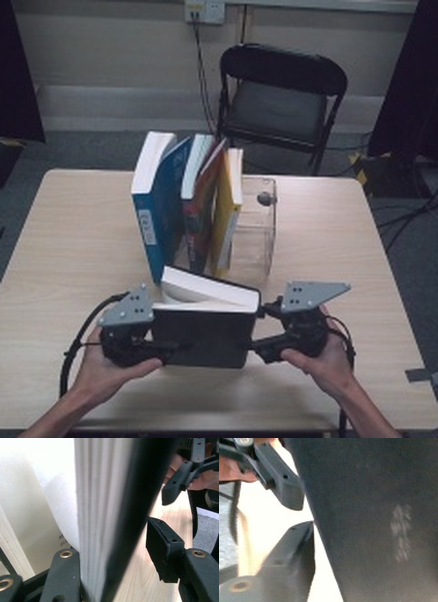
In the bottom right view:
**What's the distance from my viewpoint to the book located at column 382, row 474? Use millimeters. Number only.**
50

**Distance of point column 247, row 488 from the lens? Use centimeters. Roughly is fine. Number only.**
43

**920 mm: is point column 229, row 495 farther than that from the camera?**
yep

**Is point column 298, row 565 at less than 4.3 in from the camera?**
yep

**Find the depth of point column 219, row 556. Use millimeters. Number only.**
1366

